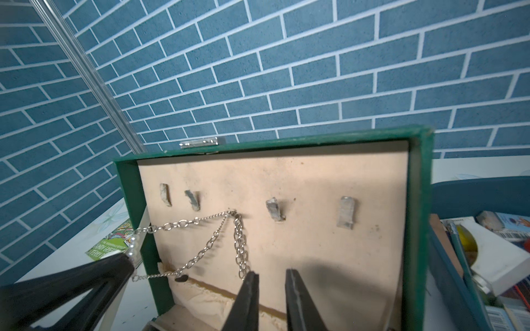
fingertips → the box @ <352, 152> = 7 cm
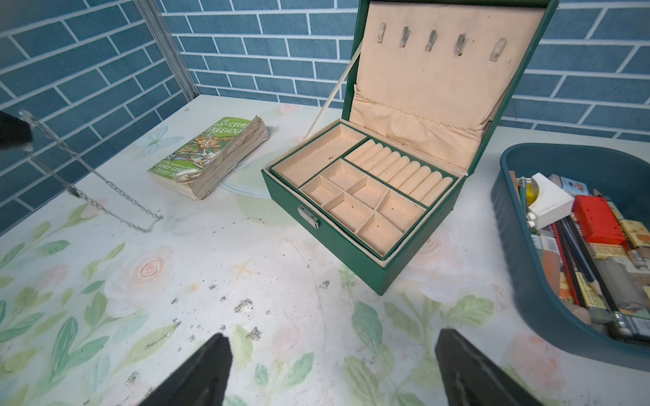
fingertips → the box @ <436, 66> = 35 cm
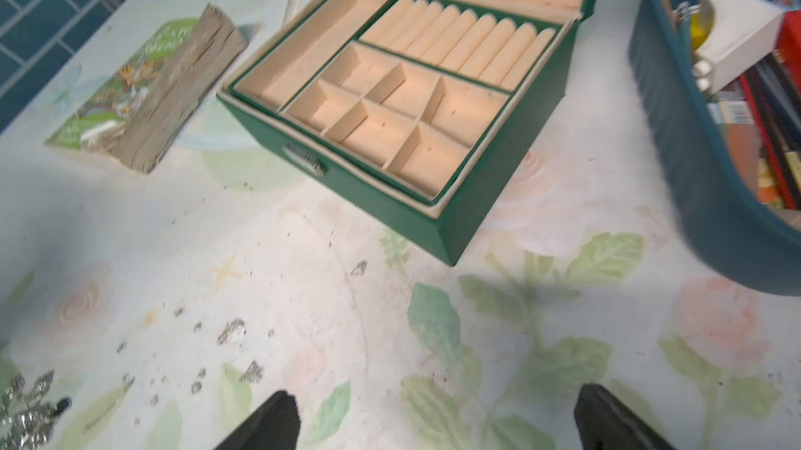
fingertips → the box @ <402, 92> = 21 cm
